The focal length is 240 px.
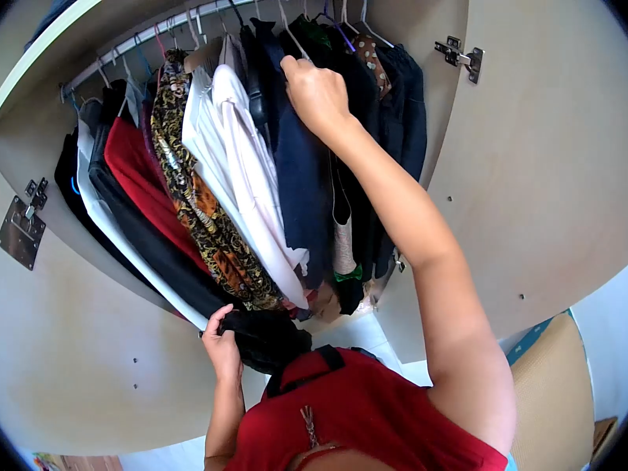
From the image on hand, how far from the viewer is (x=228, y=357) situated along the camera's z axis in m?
0.359

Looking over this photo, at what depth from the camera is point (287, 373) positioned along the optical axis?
0.421m

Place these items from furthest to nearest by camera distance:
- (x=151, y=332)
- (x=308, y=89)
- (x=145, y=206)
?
1. (x=151, y=332)
2. (x=145, y=206)
3. (x=308, y=89)

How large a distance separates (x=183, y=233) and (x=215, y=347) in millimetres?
230

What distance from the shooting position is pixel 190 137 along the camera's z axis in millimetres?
311

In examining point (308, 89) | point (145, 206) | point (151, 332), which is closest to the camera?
point (308, 89)

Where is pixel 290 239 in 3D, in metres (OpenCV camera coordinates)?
(-0.050, 0.008, 0.529)

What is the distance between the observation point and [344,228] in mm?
529

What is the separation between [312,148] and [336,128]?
111 mm

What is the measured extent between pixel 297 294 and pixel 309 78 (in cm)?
60.6

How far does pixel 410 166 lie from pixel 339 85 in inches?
11.94

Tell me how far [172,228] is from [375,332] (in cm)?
137.4

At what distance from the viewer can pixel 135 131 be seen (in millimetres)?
342

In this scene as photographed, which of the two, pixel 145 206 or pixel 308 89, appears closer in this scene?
pixel 308 89

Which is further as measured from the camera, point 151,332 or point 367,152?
point 151,332

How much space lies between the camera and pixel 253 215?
45.2 cm

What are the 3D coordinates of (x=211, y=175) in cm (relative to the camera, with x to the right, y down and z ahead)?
(-17.7, -10.2, 37.9)

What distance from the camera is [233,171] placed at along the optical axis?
0.374 metres

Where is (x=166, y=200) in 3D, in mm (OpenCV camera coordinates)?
(-279, -63, 391)

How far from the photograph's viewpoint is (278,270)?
609 mm

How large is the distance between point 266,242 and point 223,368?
283 mm

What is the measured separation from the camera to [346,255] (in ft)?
2.033
